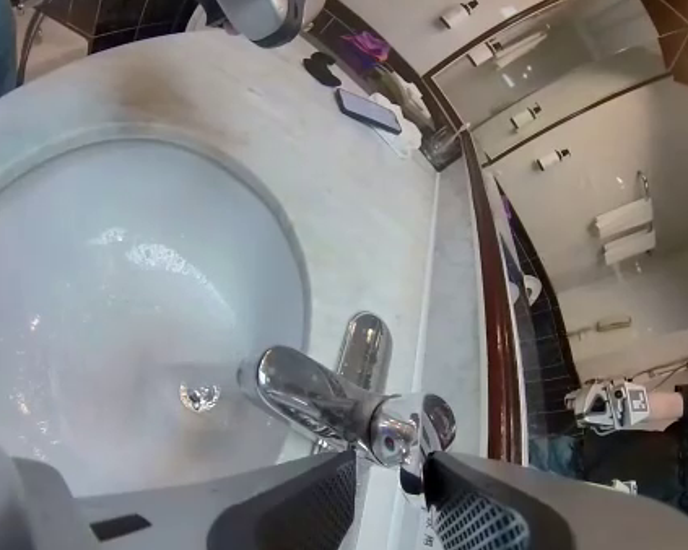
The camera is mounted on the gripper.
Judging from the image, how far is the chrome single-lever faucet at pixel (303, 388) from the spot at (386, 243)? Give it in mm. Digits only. 298
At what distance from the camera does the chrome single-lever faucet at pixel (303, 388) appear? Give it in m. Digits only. 0.115
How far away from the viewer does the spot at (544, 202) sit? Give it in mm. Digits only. 1067
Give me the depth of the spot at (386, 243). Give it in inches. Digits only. 15.0
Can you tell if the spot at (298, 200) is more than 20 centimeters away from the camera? Yes
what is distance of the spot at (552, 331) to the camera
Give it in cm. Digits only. 128.2
